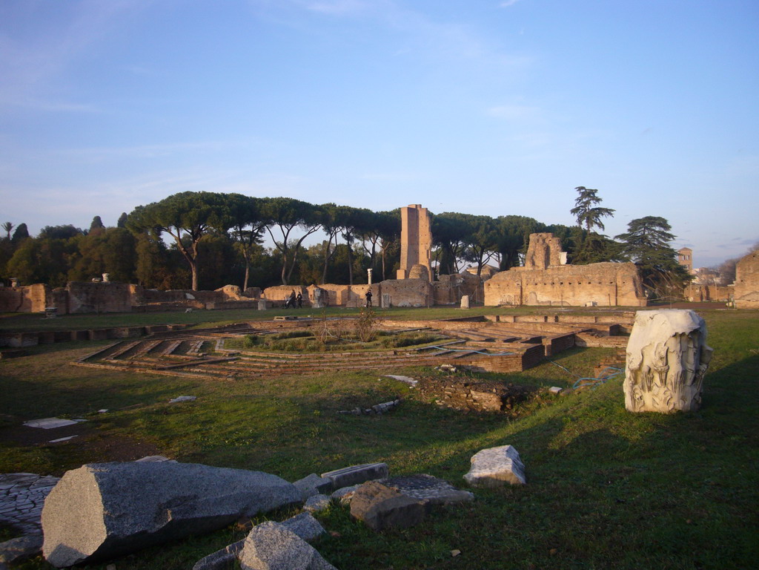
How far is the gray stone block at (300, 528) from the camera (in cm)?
281.6
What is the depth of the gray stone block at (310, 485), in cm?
365.4
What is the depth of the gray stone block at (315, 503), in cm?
324.8
